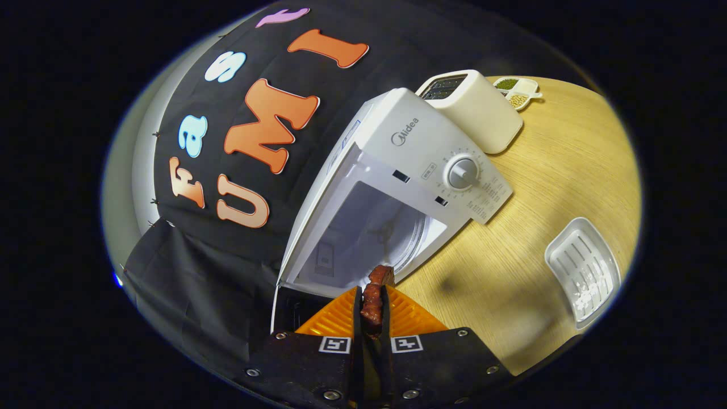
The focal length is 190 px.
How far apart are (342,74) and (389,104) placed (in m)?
0.510

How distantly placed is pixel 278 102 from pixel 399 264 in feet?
2.157

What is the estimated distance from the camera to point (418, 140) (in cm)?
15.2

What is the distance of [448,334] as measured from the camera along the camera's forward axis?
0.063m

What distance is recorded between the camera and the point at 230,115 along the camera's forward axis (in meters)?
0.448

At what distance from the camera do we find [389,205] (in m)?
0.443

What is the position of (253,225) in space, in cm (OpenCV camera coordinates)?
(-57.2, 7.5, 79.0)

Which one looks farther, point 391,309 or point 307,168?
point 307,168

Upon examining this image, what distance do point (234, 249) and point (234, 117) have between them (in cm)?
78.8

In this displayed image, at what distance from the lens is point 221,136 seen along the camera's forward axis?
0.492 m

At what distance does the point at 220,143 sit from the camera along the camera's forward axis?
0.508 metres

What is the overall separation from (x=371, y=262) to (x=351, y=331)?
33.4 cm

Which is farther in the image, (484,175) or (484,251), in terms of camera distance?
(484,251)

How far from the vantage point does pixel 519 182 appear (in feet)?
0.725

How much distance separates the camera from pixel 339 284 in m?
0.372

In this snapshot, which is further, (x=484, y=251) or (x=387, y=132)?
(x=484, y=251)

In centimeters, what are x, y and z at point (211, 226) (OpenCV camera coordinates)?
(-84.3, 8.8, 72.7)

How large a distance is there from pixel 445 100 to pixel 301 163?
54.5 centimetres

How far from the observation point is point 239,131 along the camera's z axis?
0.498 meters

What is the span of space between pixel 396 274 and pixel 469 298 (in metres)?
0.150

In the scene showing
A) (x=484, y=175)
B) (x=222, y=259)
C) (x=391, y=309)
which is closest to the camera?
(x=391, y=309)

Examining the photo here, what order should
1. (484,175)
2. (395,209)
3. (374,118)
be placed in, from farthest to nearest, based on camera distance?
1. (395,209)
2. (484,175)
3. (374,118)

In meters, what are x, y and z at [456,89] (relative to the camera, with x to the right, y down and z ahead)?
(0.134, -0.216, 0.200)
